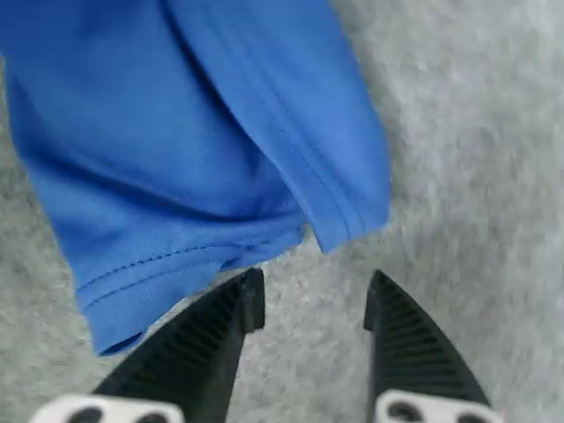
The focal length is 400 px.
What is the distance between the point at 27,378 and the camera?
0.691 feet

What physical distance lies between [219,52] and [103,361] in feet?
0.55

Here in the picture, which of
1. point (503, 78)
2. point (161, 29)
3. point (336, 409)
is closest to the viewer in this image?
point (161, 29)

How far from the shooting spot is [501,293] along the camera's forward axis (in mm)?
231

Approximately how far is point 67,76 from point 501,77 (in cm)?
19.0

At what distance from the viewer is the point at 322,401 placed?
0.24 metres

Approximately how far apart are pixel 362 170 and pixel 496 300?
13.2 centimetres

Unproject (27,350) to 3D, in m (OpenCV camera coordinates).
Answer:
(-0.129, 0.073, 0.205)

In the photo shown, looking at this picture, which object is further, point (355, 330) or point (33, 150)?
point (355, 330)

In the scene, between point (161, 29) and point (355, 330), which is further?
point (355, 330)

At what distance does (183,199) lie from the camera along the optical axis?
6.80 inches

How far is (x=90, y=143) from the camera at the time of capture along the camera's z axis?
6.05 inches

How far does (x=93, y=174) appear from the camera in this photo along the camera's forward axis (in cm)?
15.7

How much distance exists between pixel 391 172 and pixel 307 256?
60 millimetres

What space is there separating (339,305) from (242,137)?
4.27 inches

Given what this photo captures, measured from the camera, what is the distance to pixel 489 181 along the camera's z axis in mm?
207

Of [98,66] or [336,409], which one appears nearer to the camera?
[98,66]

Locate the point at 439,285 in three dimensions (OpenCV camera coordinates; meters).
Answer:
(0.090, 0.043, 0.224)

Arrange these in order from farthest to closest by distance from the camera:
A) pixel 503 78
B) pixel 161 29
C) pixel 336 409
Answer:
pixel 336 409 → pixel 503 78 → pixel 161 29

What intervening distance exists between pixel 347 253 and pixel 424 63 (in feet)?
0.32

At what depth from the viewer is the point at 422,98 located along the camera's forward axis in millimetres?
188

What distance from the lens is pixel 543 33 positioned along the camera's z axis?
18.5 centimetres

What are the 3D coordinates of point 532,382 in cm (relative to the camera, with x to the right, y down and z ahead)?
(16.5, 11.3, 25.8)
